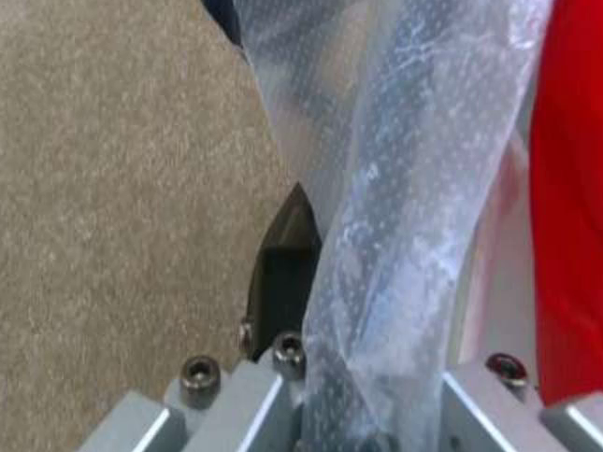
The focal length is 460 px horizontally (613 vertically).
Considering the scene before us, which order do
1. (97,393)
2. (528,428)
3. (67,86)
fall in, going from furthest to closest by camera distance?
1. (67,86)
2. (97,393)
3. (528,428)

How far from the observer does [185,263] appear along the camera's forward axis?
36.2 cm

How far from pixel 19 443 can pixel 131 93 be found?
23.0 cm

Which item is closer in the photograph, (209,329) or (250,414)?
(250,414)

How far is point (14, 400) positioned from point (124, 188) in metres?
0.145

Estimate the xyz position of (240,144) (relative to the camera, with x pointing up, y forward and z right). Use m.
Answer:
(0.054, 0.402, -0.054)

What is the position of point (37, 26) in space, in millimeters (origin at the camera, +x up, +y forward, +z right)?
(139, 409, -244)

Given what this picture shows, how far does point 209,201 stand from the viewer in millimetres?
382

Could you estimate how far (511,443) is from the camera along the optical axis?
75 mm

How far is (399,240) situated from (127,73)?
1.230ft

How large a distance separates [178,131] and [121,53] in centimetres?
8.3

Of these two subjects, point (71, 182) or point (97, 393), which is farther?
point (71, 182)

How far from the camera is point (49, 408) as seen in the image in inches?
12.30

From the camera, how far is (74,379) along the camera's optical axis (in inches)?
12.64

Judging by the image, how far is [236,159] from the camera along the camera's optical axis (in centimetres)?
39.7

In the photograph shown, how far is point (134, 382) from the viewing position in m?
0.328

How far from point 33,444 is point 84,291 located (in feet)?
0.288

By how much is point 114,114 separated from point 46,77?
6.8 centimetres

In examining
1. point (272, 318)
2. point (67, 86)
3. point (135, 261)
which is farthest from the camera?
point (67, 86)

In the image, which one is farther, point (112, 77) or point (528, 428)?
point (112, 77)

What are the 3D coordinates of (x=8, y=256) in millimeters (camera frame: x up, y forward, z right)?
(-18, 340, -228)

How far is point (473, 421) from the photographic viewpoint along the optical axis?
0.083 meters

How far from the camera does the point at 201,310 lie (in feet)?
1.155
